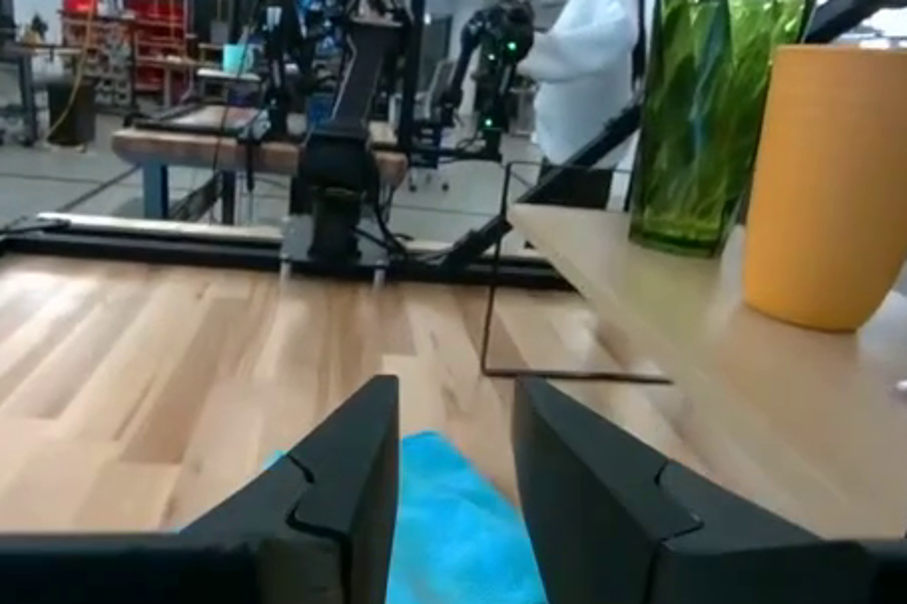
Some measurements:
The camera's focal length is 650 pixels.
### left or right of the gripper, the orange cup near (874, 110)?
right

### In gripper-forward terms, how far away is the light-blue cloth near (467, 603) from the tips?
13.5 cm

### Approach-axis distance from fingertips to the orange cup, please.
17.5 cm

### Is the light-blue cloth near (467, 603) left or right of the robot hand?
right

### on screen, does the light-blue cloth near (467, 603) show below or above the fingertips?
below

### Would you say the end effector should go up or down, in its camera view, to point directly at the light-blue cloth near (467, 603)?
down

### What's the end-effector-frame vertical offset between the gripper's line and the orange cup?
up: 3.8 cm

